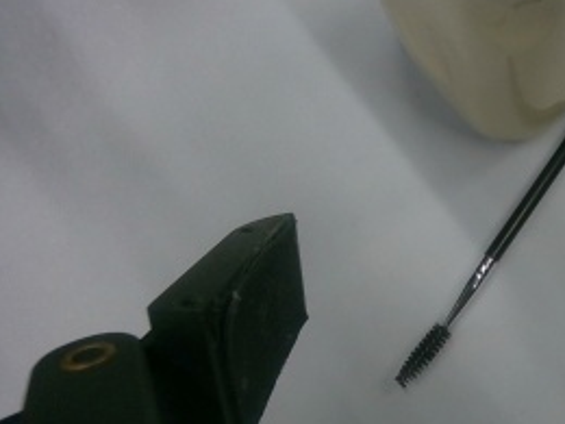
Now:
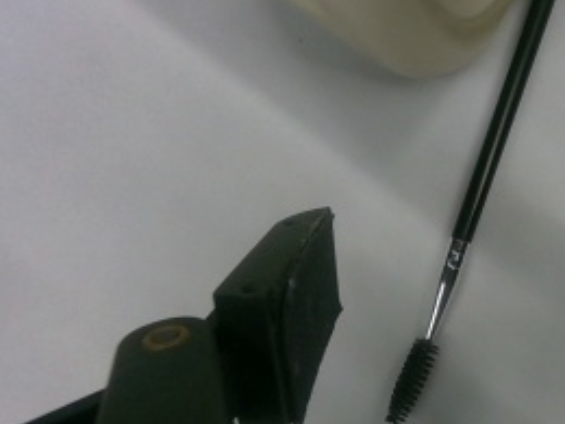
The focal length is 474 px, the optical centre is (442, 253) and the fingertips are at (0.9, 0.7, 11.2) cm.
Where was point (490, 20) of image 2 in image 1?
[551, 114]
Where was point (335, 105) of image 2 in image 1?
[428, 144]
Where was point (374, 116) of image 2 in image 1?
[453, 159]
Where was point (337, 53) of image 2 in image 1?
[440, 110]
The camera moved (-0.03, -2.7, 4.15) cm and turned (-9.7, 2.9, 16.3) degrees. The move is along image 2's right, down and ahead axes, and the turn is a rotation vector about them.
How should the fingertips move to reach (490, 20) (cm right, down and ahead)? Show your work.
In image 1: (551, 114)
Lens distortion: small
With the camera's turn undone = (551, 114) rotated by (9.7, -2.9, -16.3) degrees = (475, 0)
Shift in y = 0 - 20 = -20 px
Pixels from centre = 0 - 253 = -253 px
Depth = (focal length × move down - pixels from centre × move ahead) / shift = (474 × (-2.7) - (-253) × 4.15) / (-20) = (-1279.8 - (-1049.95)) / (-20) = -229.85 / (-20) = 11.5 cm
Right of the camera = (x - centre x) × depth / focal length = (490 - 442) × 11.5 / 474 = 1.2 cm
Down from the camera = (y - centre y) × depth / focal length = (20 - 253) × 11.5 / 474 = -5.7 cm
From the fingertips = (right, down, depth) - fingertips = (1.2, -5.7, 11.5) - (0.9, 0.7, 11.2) = (0.3, -6.4, 0.3) cm
If I closed now, would that point be between the fingertips? no
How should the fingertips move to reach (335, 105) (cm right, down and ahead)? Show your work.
In image 1: (428, 144)
Lens distortion: small
With the camera's turn undone = (428, 144) rotated by (9.7, -2.9, -16.3) degrees = (359, 68)
Shift in y = 68 - 105 = -37 px
Pixels from centre = 68 - 253 = -185 px
Depth = (focal length × move down - pixels from centre × move ahead) / shift = (474 × (-2.7) - (-185) × 4.15) / (-37) = (-1279.8 - (-767.75)) / (-37) = -512.05 / (-37) = 13.8 cm
Right of the camera = (x - centre x) × depth / focal length = (335 - 442) × 13.8 / 474 = -3.1 cm
Down from the camera = (y - centre y) × depth / focal length = (105 - 253) × 13.8 / 474 = -4.3 cm
From the fingertips = (right, down, depth) - fingertips = (-3.1, -4.3, 13.8) - (0.9, 0.7, 11.2) = (-4.0, -5.0, 2.6) cm
If I closed now, would that point be between the fingertips? no
